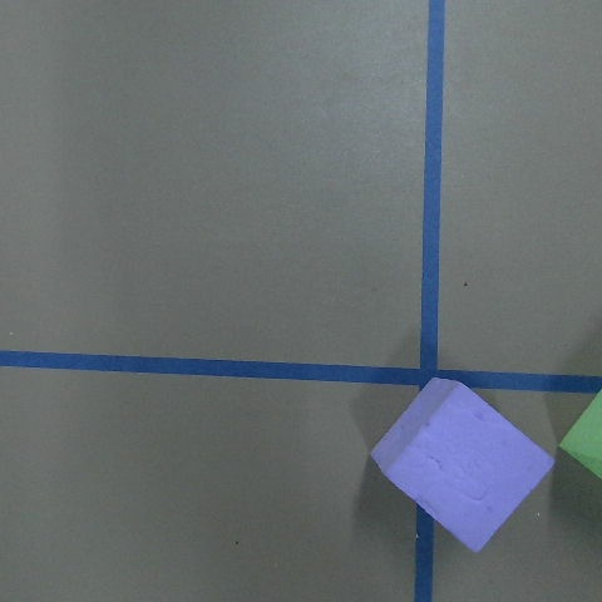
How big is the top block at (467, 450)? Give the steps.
Physical size ≈ 6.0 cm
Endpoints: (421, 506), (499, 414)
Size in pixels = sqrt((499 - 421)^2 + (506 - 414)^2) = 121 px
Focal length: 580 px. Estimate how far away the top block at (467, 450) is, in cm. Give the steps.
Distance = focal length * physical size / size in pixels = 580 * 6.0 / 121 = 28.8 cm
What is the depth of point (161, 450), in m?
0.36
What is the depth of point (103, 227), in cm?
37.4
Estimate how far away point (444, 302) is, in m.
0.35
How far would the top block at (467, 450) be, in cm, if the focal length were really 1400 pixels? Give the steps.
Distance = focal length * physical size / size in pixels = 1400 * 6.0 / 121 = 69.4 cm
